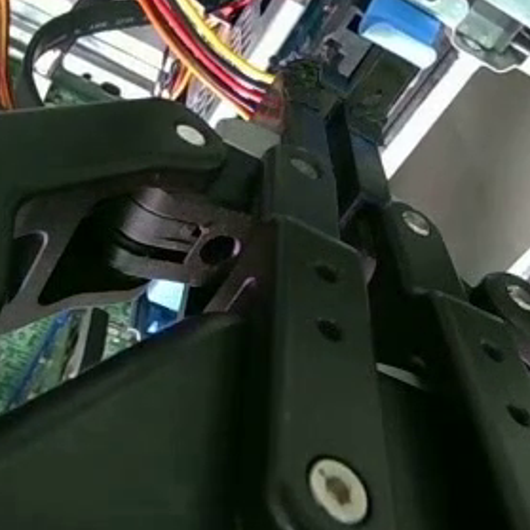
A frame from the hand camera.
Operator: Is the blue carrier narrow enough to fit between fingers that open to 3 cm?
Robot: Yes.
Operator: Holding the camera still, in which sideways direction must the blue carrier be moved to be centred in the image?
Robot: left
